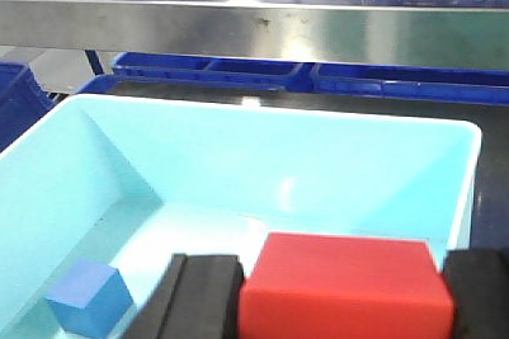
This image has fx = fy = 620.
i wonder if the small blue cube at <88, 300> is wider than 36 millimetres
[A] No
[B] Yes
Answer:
[B]
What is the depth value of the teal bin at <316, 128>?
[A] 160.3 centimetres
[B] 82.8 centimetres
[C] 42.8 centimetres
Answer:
[C]
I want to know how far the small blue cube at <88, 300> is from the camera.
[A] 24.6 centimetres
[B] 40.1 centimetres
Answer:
[B]
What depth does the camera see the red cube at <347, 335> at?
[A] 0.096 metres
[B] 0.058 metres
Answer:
[A]
